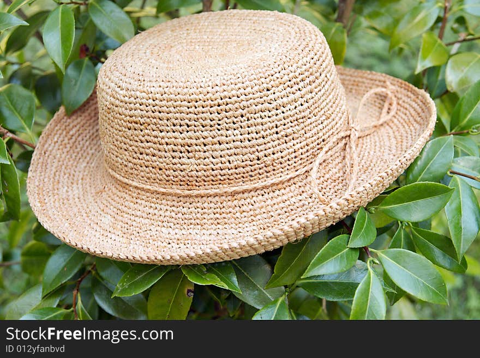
**Teleop here, how wide is the green leaf at pixel column 416, row 201 so I can set the jaws? [centimetres] Number only.**
2.9

**Real size comparison: the straw hat at pixel column 221, row 141 versus the hat crown at pixel column 219, row 102. Which is bigger?**
straw hat

**The hat brim at pixel column 217, row 217 length? [centimetres] Number only.**
31.0

**Longest side of the green leaf at pixel column 416, row 201 — how long? [centimetres] Number only.**
5.8

**What is the depth value of the hat brim at pixel column 217, row 217? [centimetres] Number only.**
55.1

